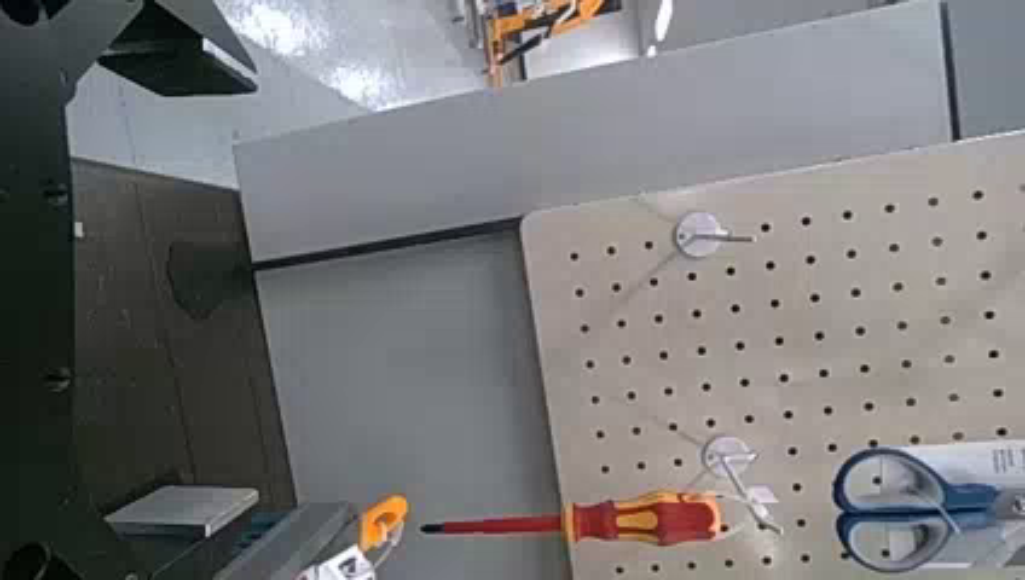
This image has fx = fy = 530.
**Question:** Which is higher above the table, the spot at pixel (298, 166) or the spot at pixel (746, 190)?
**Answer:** The spot at pixel (746, 190) is higher.

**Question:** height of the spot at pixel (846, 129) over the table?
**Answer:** Its height is 0.0 in.

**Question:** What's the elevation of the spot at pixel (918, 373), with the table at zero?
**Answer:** Its height is 1.1 in.

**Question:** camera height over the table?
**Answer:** The camera is at 17.5 in.

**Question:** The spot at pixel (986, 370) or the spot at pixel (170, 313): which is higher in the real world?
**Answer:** It's the spot at pixel (170, 313).

